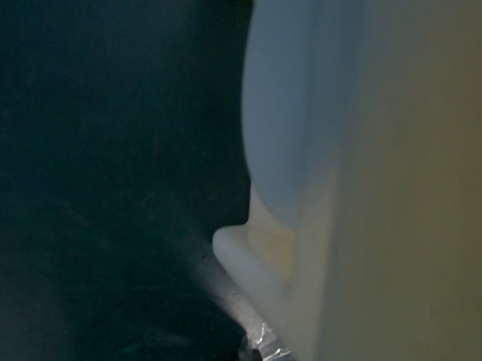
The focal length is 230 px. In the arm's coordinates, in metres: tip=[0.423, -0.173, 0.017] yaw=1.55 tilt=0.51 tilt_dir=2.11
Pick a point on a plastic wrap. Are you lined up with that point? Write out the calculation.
Plastic wrap: pixel (279, 360)
Going straight down, the gripper lands at: (248, 344)
Gap right in the image ≈ 0.011 m
Gap up in the image ≈ -0.008 m
Image right, in the arm's axes = (cos(yaw), sin(yaw)) = (cos(1.55), sin(1.55)) = (0.021, 1.000)
Image up, in the arm's axes = (-sin(yaw), cos(yaw)) = (-1.000, 0.021)
Move = gap right · image right + gap up · image up = 0.011 · (0.021, 1.000) + (-0.008) · (-1.000, 0.021) = (0.008, 0.011) m
Goal = tip + move = (0.423, -0.173) + (0.008, 0.011) = (0.431, -0.162) m
Distance to move = √(0.008² + 0.011²) = 0.014 m
Lined up (within 0.02 m)? 0.014 < 0.02, so yes
